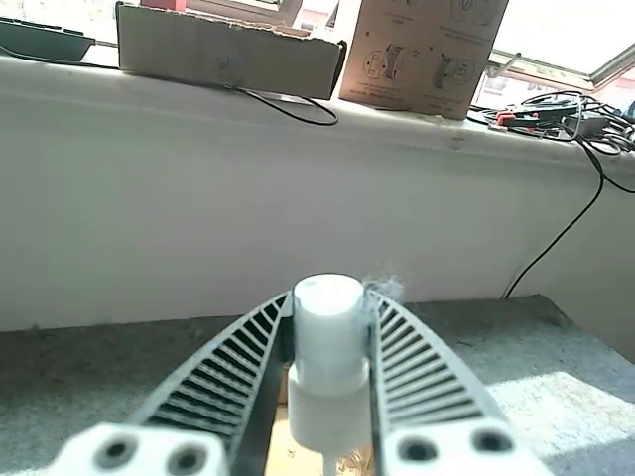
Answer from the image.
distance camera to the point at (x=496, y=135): 542 millimeters
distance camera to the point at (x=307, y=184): 500 millimeters
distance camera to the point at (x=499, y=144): 549 millimeters
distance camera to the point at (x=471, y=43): 530 millimeters
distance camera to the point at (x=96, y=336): 467 millimeters
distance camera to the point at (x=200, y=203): 463 millimeters
